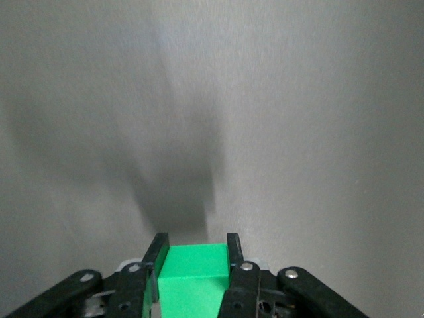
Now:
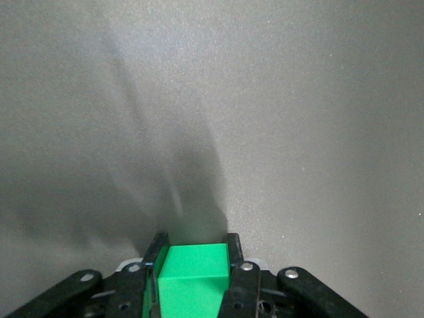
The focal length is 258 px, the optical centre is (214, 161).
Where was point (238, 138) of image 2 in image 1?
[271, 237]
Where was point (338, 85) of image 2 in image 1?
[359, 204]
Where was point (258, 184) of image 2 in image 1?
hidden
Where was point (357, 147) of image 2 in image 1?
[369, 253]
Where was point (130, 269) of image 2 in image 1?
on the gripper
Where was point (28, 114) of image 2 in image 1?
[123, 208]
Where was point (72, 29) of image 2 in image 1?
[162, 153]
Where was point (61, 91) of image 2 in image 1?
[147, 194]
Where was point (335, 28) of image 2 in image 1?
[362, 161]
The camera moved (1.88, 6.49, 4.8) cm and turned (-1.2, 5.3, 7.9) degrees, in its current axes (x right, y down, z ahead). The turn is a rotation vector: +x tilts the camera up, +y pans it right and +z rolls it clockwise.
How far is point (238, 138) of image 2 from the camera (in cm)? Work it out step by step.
Match in image 1: (271, 237)
Lens distortion: small
Without the rotation = (271, 237) rotated by (1.2, -5.3, -7.9) degrees = (255, 223)
Disparity in y = 223 − 138 = 85 px
Pixels from centre = 223 − 161 = 62 px
Depth = (focal length × move down − pixels from centre × move ahead) ÷ disparity = (258 × 6.49 − 62 × 4.8) ÷ 85 = (1674.42 − 297.6) ÷ 85 = 1376.82 ÷ 85 = 16.2 cm
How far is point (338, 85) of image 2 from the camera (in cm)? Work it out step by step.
Match in image 1: (359, 204)
Lens distortion: small
Without the rotation = (359, 204) rotated by (1.2, -5.3, -7.9) degrees = (333, 179)
Disparity in y = 179 − 85 = 94 px
Pixels from centre = 179 − 161 = 18 px
Depth = (focal length × move down − pixels from centre × move ahead) ÷ disparity = (258 × 6.49 − 18 × 4.8) ÷ 94 = (1674.42 − 86.4) ÷ 94 = 1588.02 ÷ 94 = 16.9 cm
